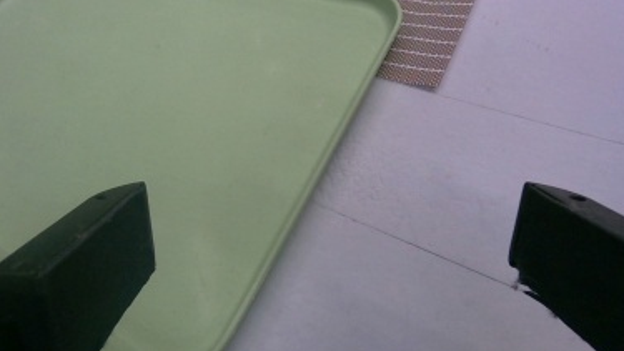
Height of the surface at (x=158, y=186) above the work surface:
0 centimeters
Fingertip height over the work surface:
7 centimeters
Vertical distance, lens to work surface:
18 centimeters
